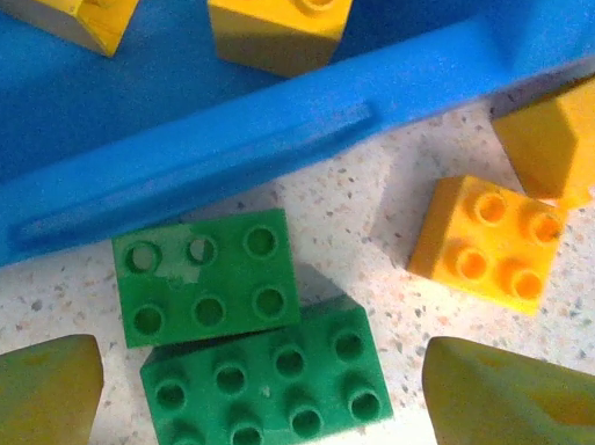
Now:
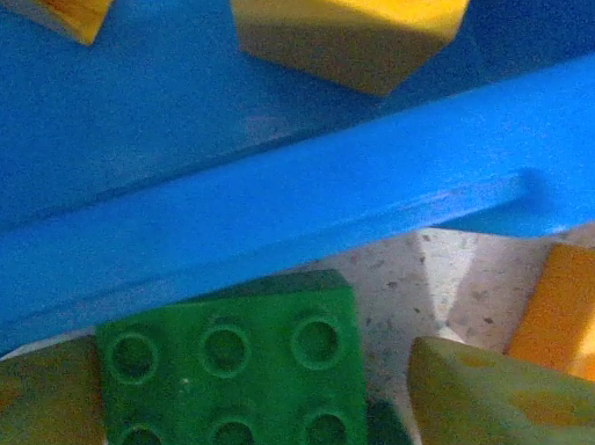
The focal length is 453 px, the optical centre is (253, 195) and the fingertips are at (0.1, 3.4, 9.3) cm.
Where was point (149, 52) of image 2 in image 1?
[152, 59]
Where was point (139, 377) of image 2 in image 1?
[145, 270]
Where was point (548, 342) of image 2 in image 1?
[430, 241]
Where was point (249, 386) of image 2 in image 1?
[217, 274]
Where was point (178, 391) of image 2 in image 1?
[171, 280]
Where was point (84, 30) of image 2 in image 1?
[109, 46]
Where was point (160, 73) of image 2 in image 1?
[160, 74]
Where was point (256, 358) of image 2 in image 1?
[221, 255]
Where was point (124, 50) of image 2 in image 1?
[135, 58]
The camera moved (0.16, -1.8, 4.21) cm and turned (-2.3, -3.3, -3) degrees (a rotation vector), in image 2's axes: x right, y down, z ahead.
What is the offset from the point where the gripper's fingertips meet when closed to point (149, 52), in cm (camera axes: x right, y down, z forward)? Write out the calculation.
Same point in image 1: (152, 59)
Lens distortion: small
With the camera's turn undone = (152, 59) rotated by (2.3, 3.3, 3) degrees = (186, 36)
Shift in x = 186 - 149 = 37 px
Pixels from centre = 186 - 253 = -67 px
Depth = (focal length · move right - pixels from centre · move ahead) / shift = (453 · 0.16 - (-67) · 4.21) / 37 = (72.48 - (-282.07)) / 37 = 354.55 / 37 = 9.6 cm
Right of the camera = (x - centre x) · depth / focal length = (149 - 253) · 9.6 / 453 = -2.2 cm
Down from the camera = (y - centre y) · depth / focal length = (52 - 195) · 9.6 / 453 = -3.0 cm
Offset = (right, down, depth) - fingertips = (-2.2, -3.0, 9.6) - (0.1, 3.4, 9.3) = (-2.3, -6.4, 0.3) cm
Between the fingers? no
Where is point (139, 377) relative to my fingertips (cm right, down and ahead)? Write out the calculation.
Same point in image 1: (145, 270)
Lens distortion: small
With the camera's turn undone = (145, 270) rotated by (2.3, 3.3, 3) degrees = (170, 246)
Shift in y = 246 - 377 = -131 px
Pixels from centre = 246 - 195 = 51 px
Depth = (focal length · move down - pixels from centre · move ahead) / shift = (453 · (-1.8) - 51 · 4.21) / (-131) = (-815.4 - 214.71) / (-131) = -1030.11 / (-131) = 7.9 cm
Right of the camera = (x - centre x) · depth / focal length = (139 - 253) · 7.9 / 453 = -2.0 cm
Down from the camera = (y - centre y) · depth / focal length = (377 - 195) · 7.9 / 453 = 3.2 cm
Offset = (right, down, depth) - fingertips = (-2.0, 3.2, 7.9) - (0.1, 3.4, 9.3) = (-2.1, -0.2, -1.4) cm
Between the fingers? maybe
